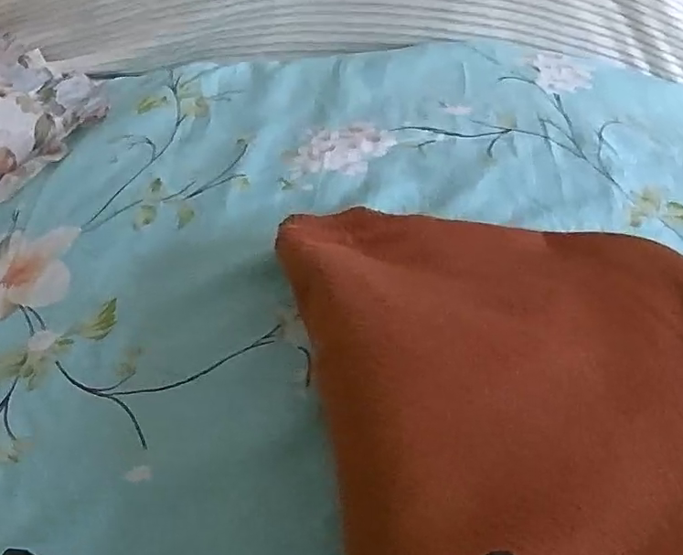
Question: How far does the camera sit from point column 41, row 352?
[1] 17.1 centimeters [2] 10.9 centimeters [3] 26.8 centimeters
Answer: [3] 26.8 centimeters

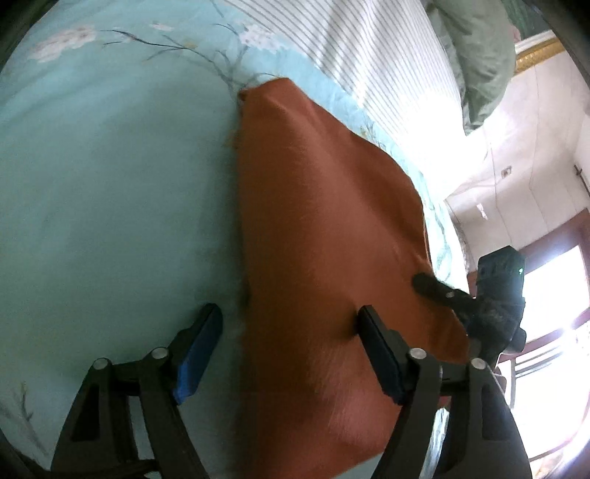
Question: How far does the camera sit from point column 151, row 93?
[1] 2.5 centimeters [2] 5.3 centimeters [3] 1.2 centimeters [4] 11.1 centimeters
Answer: [4] 11.1 centimeters

